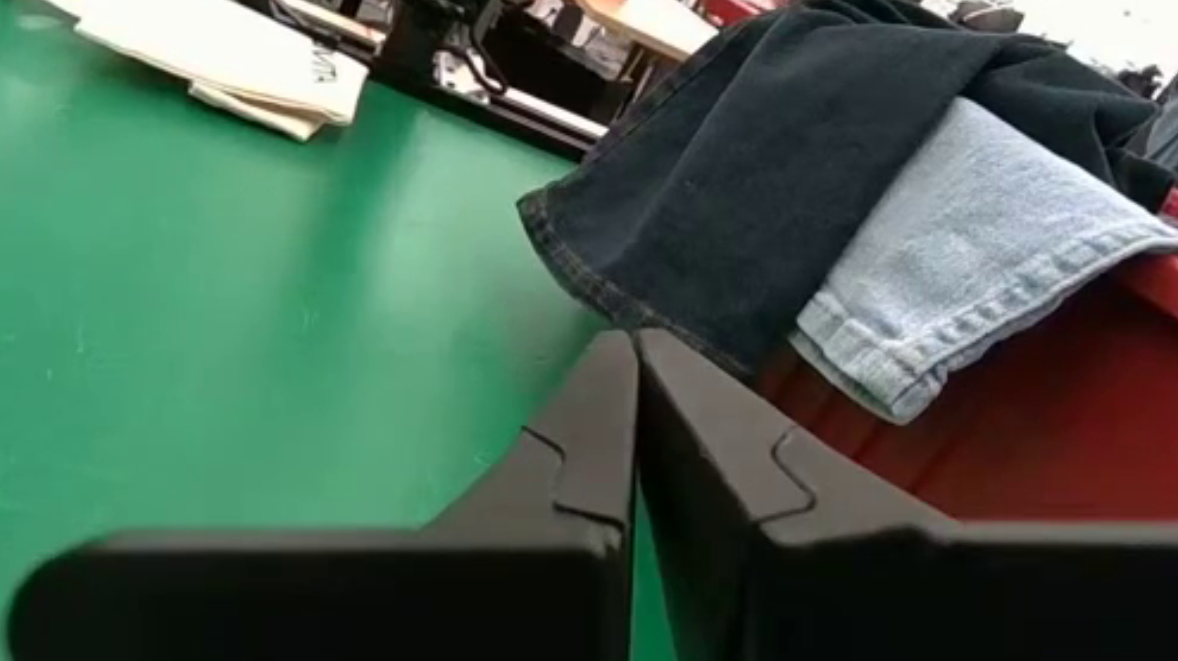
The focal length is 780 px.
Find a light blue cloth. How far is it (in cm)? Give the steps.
Location: (993, 229)
Opposite edges: (904, 422), (1082, 169)
Size in pixels = √((1082 − 904)² + (422 − 169)²) = 309 px
True size ≈ 11.1 cm
Distance = focal length × true size ÷ size in pixels = 780 × 11.1 ÷ 309 = 28.0 cm
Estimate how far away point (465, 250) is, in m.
0.512
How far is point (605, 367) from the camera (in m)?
0.089
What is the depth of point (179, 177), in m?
0.425
